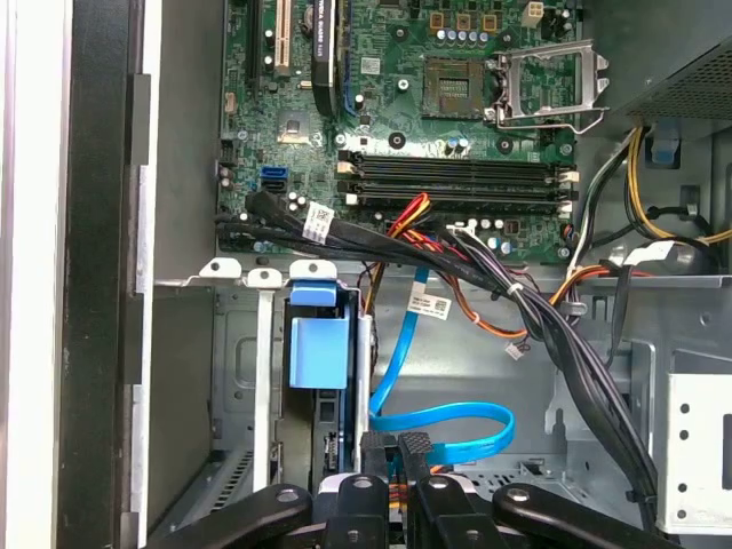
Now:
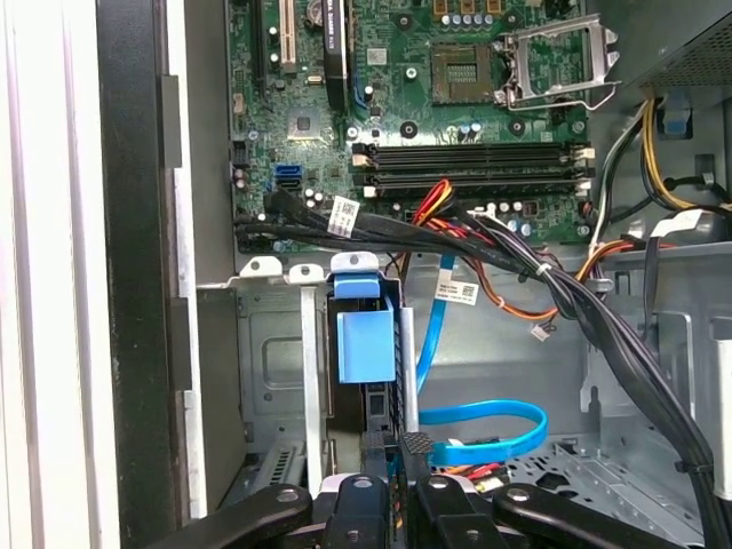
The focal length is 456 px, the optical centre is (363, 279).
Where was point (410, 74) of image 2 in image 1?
[401, 86]
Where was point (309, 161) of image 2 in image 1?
[295, 165]
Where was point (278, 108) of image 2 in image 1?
[269, 109]
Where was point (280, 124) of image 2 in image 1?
[270, 125]
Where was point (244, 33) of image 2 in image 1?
[240, 34]
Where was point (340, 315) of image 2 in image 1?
[295, 320]
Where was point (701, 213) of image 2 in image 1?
[673, 244]
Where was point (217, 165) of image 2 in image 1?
[203, 162]
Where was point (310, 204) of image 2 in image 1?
[293, 207]
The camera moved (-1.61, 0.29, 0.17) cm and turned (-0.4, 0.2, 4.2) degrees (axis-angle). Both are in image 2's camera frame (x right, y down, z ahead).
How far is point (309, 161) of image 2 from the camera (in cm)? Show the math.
Match in image 1: (295, 165)
Lens distortion: small
Without the rotation = (295, 165) rotated by (0.4, -0.2, -4.2) degrees = (285, 167)
Disparity in x = 285 - 309 = -24 px
Pixels from centre = 285 - 363 = -78 px
Depth = (focal length * move right - pixels from centre * move ahead) / disparity = (456 * (-1.61) - (-78) * 0.17) / (-24) = (-734.16 - (-13.26)) / (-24) = -720.9 / (-24) = 30.0 cm
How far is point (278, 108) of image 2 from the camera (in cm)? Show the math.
Match in image 1: (269, 109)
Lens distortion: small
Without the rotation = (269, 109) rotated by (0.4, -0.2, -4.2) degrees = (255, 113)
Disparity in x = 255 - 278 = -23 px
Pixels from centre = 255 - 363 = -108 px
Depth = (focal length * move right - pixels from centre * move ahead) / disparity = (456 * (-1.61) - (-108) * 0.17) / (-23) = (-734.16 - (-18.36)) / (-23) = -715.8 / (-23) = 31.1 cm
